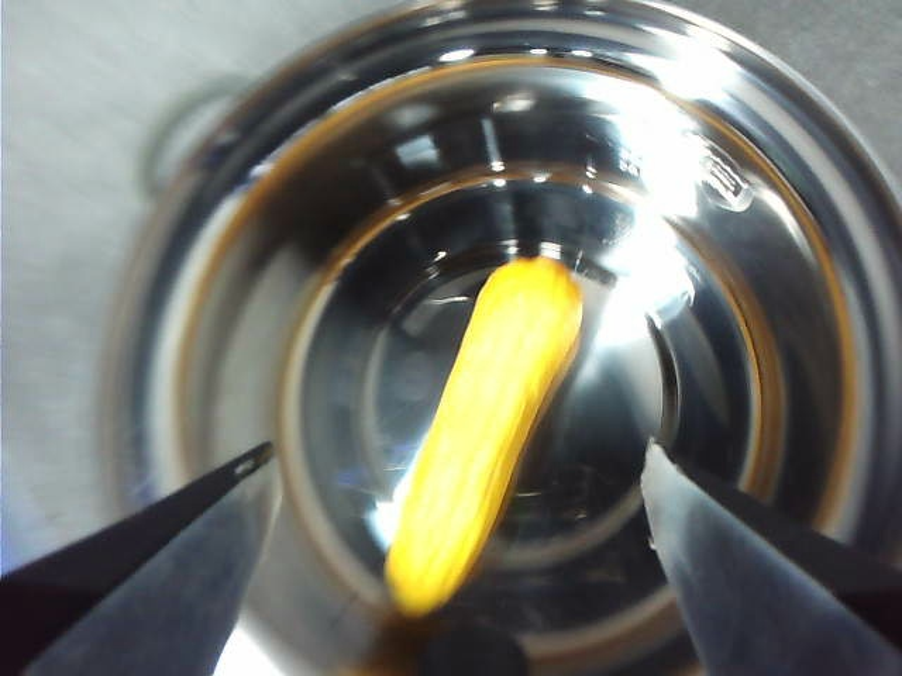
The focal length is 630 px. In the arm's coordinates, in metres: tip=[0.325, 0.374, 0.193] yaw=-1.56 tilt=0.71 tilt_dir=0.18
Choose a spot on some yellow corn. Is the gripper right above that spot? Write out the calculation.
Yellow corn: pixel (486, 423)
Going straight down, the gripper lands at: (496, 493)
Error right in the picture ≈ -0.003 m
Error up in the picture ≈ 0.022 m
Picture right, in the arm's axes = (cos(yaw), sin(yaw)) = (cos(-1.56), sin(-1.56)) = (0.011, -1.000)
Picture up, in the arm's axes = (-sin(yaw), cos(yaw)) = (1.000, 0.011)
Move = error right · picture right + error up · picture up = -0.003 · (0.011, -1.000) + 0.022 · (1.000, 0.011) = (0.022, 0.003) m
Goal = tip + move = (0.325, 0.374) + (0.022, 0.003) = (0.347, 0.377) m
Distance to move = √(0.022² + 0.003²) = 0.022 m
Lined up (within 0.02 m)? 0.022 ≥ 0.02, so no
